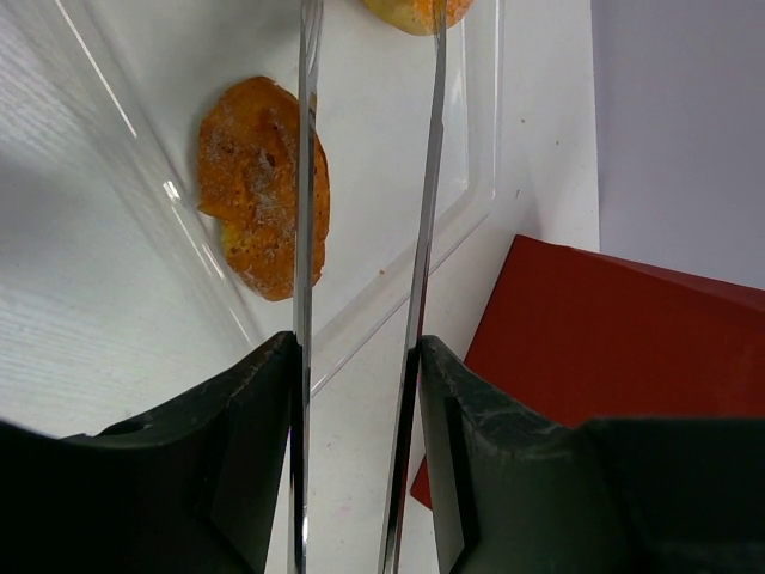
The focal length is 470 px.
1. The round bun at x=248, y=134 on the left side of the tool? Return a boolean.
true
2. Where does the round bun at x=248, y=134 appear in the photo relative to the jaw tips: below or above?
above
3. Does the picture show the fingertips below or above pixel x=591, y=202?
below
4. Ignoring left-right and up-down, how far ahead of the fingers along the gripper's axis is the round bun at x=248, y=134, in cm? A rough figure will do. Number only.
8
